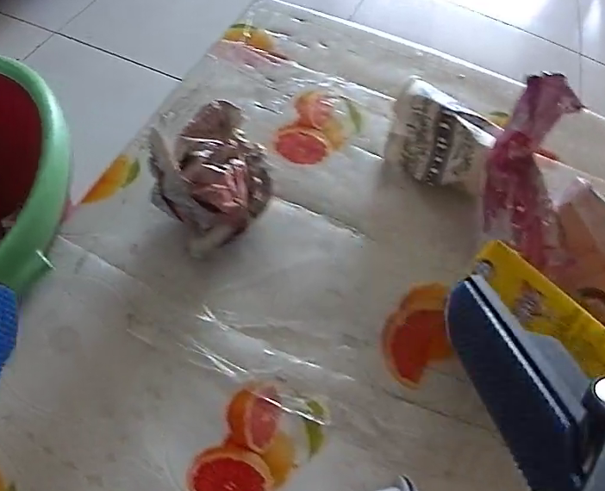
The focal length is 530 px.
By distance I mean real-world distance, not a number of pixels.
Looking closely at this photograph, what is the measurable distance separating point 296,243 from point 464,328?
23.1cm

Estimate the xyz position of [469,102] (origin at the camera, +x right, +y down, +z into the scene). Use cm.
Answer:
(14.2, -11.4, 41.9)

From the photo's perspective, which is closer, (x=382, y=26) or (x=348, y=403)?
(x=348, y=403)

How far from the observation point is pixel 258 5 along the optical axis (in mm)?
458

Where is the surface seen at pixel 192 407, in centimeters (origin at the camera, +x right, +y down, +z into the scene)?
(-5.7, 9.1, 27.8)

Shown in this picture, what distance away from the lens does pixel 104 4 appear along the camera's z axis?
43.92 inches

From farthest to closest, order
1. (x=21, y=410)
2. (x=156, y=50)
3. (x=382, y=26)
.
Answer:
(x=382, y=26) → (x=156, y=50) → (x=21, y=410)

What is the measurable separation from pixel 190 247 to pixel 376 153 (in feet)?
0.495

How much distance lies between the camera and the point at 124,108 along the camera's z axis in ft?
3.129

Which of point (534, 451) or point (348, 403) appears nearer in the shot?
point (534, 451)

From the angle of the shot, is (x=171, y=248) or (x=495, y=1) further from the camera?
(x=495, y=1)

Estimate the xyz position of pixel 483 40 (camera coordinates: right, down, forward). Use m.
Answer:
(0.458, -0.476, 1.179)

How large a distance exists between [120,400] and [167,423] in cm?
2.9

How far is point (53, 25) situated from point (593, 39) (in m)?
1.429

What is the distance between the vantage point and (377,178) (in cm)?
36.9

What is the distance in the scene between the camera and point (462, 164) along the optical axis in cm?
33.8

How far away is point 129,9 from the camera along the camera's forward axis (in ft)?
3.660

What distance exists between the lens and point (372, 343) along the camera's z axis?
1.013 feet

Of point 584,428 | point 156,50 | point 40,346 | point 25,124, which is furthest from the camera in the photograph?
point 156,50

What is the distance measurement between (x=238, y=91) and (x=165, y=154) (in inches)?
5.00

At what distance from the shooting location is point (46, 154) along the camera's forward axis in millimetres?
304

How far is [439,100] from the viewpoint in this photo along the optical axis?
1.155 feet

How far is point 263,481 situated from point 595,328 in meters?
0.189
